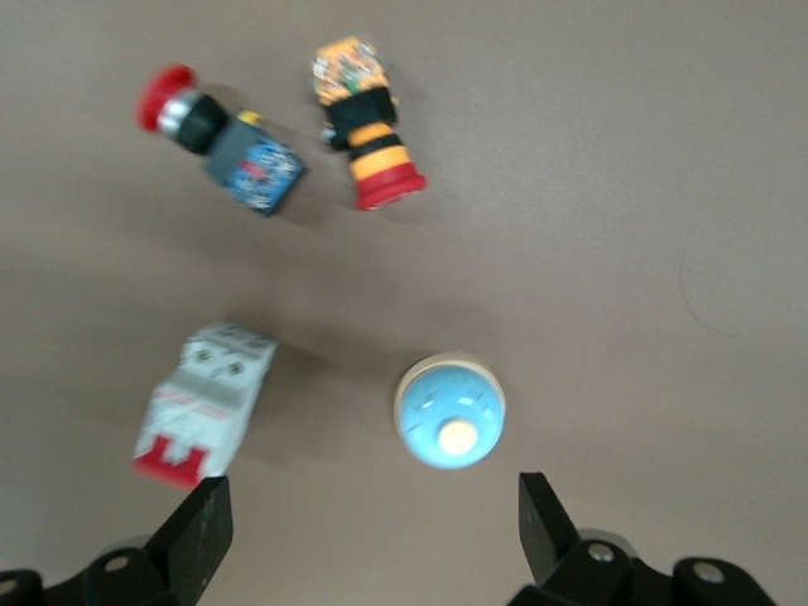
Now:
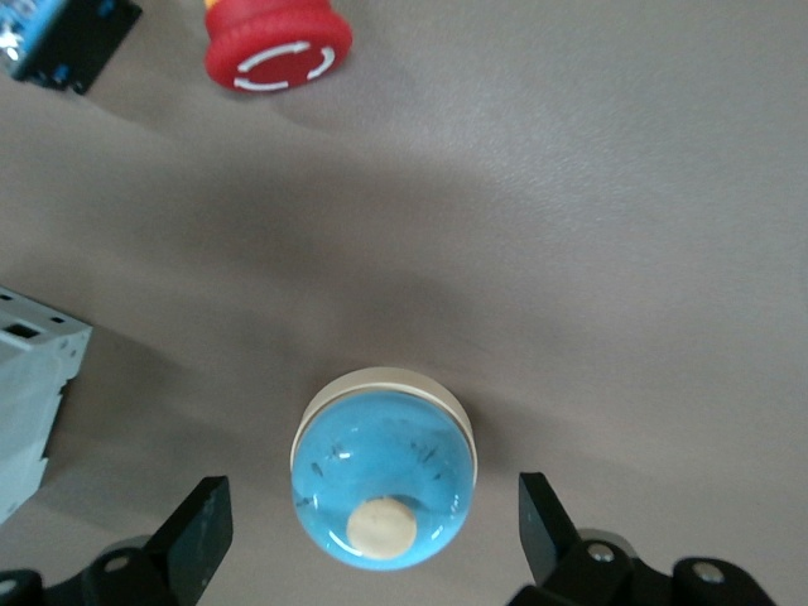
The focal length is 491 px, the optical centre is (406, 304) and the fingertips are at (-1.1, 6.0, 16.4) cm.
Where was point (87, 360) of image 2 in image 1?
[273, 361]
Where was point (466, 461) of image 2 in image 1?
[499, 400]
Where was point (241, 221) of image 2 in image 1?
[363, 275]
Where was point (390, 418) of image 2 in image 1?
[457, 378]
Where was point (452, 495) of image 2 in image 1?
[493, 418]
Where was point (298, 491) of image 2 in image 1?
[406, 424]
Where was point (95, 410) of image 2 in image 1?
[277, 390]
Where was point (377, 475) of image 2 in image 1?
[452, 408]
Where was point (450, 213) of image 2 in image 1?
[480, 264]
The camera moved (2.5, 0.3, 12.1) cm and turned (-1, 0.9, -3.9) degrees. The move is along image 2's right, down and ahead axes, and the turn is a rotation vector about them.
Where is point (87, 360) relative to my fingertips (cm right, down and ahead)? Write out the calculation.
Same point in image 1: (273, 361)
Lens distortion: small
Corrected for the turn = (273, 361) rotated by (1, -0.9, 3.9) degrees = (262, 343)
Parallax in x = 262 - 87 = 175 px
Pixels from centre = 262 - 406 = -144 px
Depth = (focal length * move right - pixels from centre * move ahead) / parallax = (491 * 2.5 - (-144) * 12.1) / 175 = (1227.5 - (-1742.4)) / 175 = 2969.9 / 175 = 17.0 cm
Right of the camera ≈ -11.2 cm
Down from the camera ≈ 2.0 cm
From the fingertips = (right, down, depth) - fingertips = (-11.2, 2.0, 17.0) - (-1.1, 6.0, 16.4) = (-10.1, -4.0, 0.6) cm
Between the fingers? no
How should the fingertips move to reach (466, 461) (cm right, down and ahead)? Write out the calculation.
Same point in image 1: (499, 400)
Lens distortion: small
Corrected for the turn = (499, 400) rotated by (1, -0.9, 3.9) degrees = (484, 397)
Parallax in y = 397 - 461 = -64 px
Pixels from centre = 397 - 304 = 93 px
Depth = (focal length * move down - pixels from centre * move ahead) / parallax = (491 * 0.3 - 93 * 12.1) / (-64) = (147.3 - 1125.3) / (-64) = -978 / (-64) = 15.3 cm
Right of the camera = (x - centre x) * depth / focal length = (466 - 406) * 15.3 / 491 = 1.9 cm
Down from the camera = (y - centre y) * depth / focal length = (461 - 304) * 15.3 / 491 = 4.9 cm
From the fingertips = (right, down, depth) - fingertips = (1.9, 4.9, 15.3) - (-1.1, 6.0, 16.4) = (3.0, -1.1, -1.1) cm
Between the fingers? maybe
